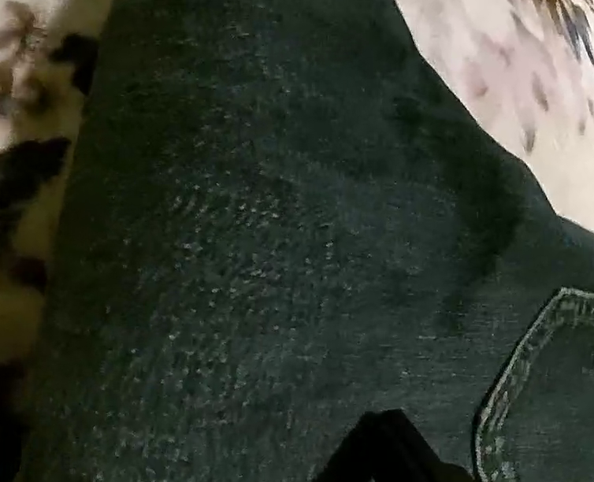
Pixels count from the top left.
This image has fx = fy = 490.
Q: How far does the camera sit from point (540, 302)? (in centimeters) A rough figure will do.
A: roughly 18 cm
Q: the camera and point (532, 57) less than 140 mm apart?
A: no
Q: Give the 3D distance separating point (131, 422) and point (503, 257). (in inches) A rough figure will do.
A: roughly 6 in
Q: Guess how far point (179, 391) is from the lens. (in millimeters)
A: roughly 92 mm
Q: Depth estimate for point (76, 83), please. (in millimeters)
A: roughly 124 mm
